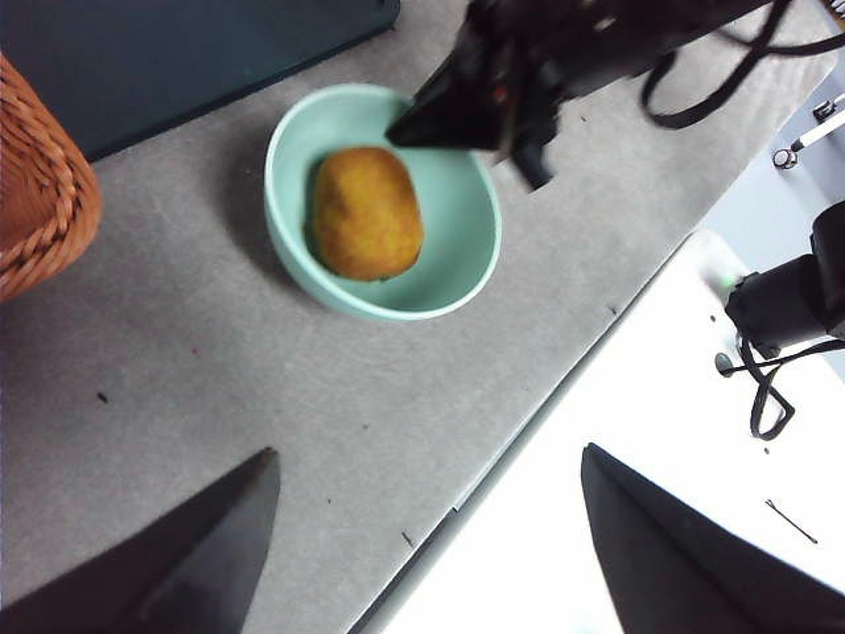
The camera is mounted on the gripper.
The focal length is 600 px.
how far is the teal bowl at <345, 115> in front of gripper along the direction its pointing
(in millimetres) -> Approx. 220 mm.
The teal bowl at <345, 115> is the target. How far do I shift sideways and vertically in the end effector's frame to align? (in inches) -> Move the gripper 1.8 in left and 2.4 in up.
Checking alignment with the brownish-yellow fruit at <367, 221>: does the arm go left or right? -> Left!
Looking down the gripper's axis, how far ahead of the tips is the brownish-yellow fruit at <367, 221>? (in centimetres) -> 19.2 cm forward.
